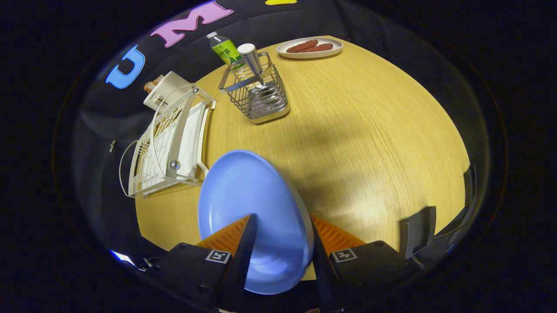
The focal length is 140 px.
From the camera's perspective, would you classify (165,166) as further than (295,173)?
Yes

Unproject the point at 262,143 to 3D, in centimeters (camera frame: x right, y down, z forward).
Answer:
(-3.1, -3.3, 21.6)

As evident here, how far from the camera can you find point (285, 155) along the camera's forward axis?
7.67 inches

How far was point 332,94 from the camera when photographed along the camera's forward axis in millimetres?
202

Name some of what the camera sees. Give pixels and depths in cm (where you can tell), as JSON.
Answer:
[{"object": "bench", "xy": [370, 130], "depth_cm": 16.3}, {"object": "spoon", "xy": [252, 61]}, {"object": "blue plate", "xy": [252, 204]}, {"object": "dish rack", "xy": [169, 139]}, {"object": "wire basket", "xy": [261, 98]}]

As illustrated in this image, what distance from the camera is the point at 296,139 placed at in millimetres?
197

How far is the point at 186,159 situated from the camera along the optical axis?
0.275 m

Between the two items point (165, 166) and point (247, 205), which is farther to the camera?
point (165, 166)

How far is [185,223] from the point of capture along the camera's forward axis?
0.223 metres

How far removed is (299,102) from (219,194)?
8.16 inches

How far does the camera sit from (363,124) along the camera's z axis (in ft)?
0.552

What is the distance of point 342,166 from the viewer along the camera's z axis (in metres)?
0.162

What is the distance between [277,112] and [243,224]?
0.177 m

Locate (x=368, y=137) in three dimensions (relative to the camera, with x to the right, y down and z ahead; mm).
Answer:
(114, -37, 161)

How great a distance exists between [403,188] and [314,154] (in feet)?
0.422

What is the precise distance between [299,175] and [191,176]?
0.194 metres

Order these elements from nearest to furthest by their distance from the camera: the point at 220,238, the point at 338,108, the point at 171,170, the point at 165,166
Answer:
the point at 220,238
the point at 171,170
the point at 338,108
the point at 165,166

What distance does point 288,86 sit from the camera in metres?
0.244
